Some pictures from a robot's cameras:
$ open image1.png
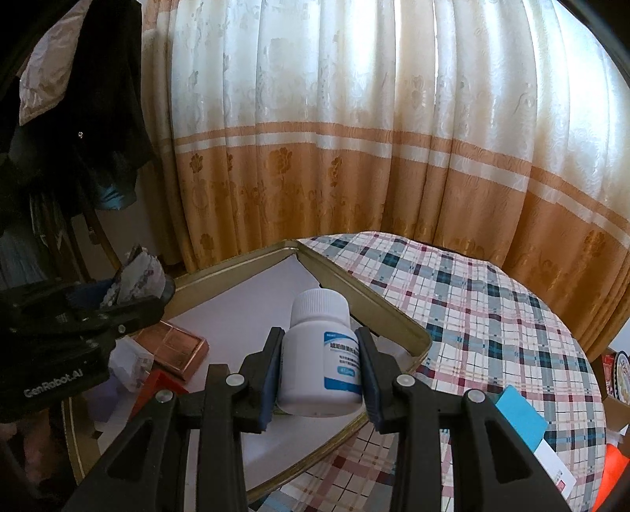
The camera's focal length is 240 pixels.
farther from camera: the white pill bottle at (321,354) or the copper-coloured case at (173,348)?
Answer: copper-coloured case
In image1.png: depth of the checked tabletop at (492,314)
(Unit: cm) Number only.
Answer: 24.6
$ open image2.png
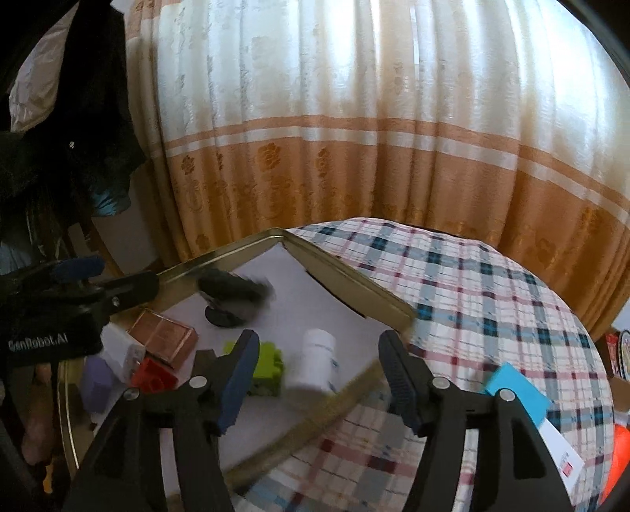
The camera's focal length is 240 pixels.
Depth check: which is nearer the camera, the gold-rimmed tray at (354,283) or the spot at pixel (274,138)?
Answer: gold-rimmed tray at (354,283)
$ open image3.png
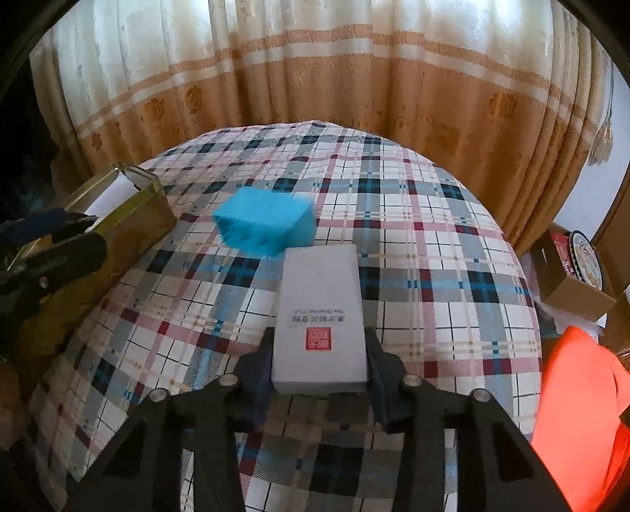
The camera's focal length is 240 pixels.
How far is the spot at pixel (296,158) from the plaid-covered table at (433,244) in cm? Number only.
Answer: 18.1
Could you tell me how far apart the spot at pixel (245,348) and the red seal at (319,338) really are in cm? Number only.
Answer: 5.1
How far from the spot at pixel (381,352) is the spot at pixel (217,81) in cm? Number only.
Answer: 67.0
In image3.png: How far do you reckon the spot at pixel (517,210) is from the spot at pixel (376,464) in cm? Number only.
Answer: 68.4
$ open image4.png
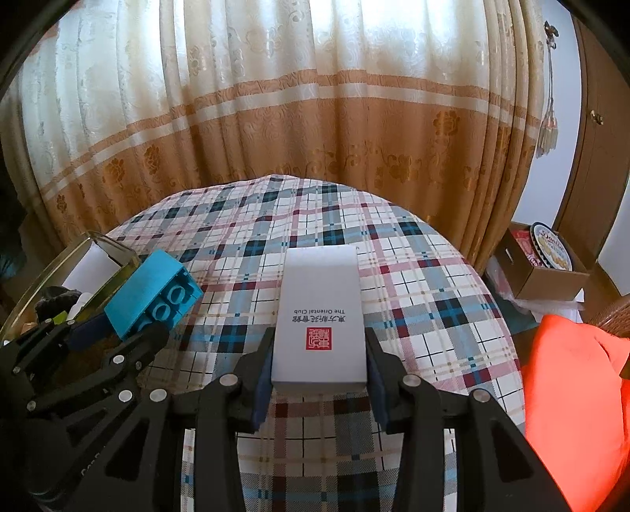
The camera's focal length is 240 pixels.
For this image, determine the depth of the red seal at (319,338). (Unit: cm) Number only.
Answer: 10.0
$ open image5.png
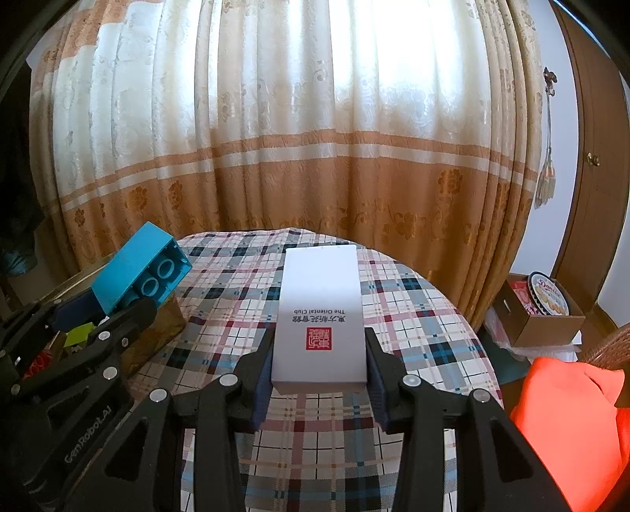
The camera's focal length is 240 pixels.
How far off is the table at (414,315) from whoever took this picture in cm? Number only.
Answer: 23.1
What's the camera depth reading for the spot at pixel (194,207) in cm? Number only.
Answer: 62.5
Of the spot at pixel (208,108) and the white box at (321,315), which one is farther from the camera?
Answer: spot at pixel (208,108)
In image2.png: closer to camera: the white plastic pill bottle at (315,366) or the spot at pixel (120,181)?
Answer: white plastic pill bottle at (315,366)
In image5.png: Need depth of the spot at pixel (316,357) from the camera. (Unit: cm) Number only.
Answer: 9.5
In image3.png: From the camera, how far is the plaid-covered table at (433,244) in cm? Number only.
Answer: 15.7
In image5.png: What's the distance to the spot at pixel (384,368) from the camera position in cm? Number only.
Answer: 8.2
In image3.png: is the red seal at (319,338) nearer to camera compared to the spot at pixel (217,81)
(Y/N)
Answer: Y
